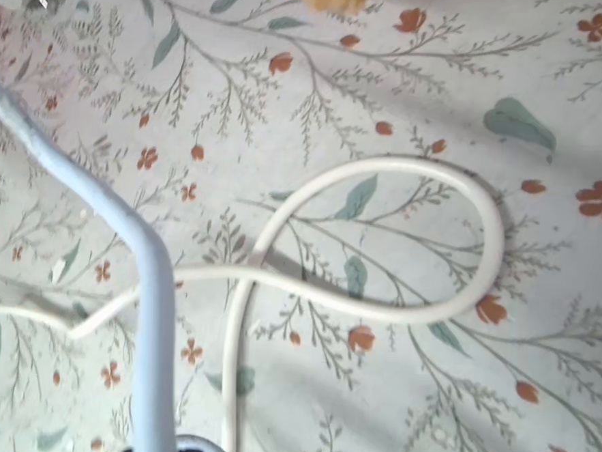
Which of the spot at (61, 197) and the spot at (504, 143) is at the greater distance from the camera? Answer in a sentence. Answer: Ranking the spot at (61, 197) and the spot at (504, 143) by depth, the farther comes out as the spot at (61, 197).
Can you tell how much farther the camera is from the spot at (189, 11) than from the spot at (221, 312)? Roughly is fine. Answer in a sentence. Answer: Relative to the spot at (221, 312), the spot at (189, 11) is further back by 9 centimeters.
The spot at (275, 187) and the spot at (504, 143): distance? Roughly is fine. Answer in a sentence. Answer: In the real scene, the spot at (275, 187) and the spot at (504, 143) are separated by 11 centimeters, point to point.
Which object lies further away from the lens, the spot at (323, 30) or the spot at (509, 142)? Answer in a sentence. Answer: Comparing the spot at (509, 142) and the spot at (323, 30), the more distant object is the spot at (323, 30).
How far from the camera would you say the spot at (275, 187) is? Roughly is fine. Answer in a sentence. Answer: The estimated depth of the spot at (275, 187) from the camera is 28 centimeters.
